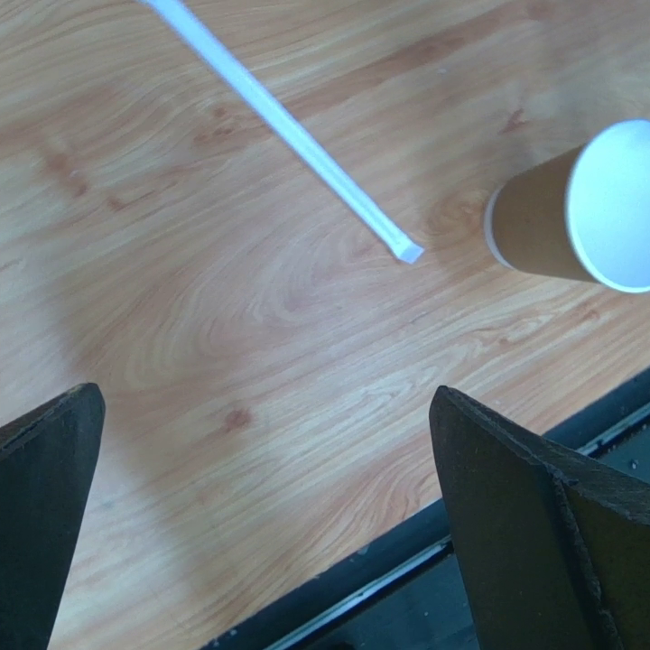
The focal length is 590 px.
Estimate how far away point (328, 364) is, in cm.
36.2
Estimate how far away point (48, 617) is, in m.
0.115
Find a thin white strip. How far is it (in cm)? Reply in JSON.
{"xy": [351, 197], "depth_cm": 35.5}
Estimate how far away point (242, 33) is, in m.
0.334
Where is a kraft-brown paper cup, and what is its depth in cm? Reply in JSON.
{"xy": [596, 218], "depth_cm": 29.7}
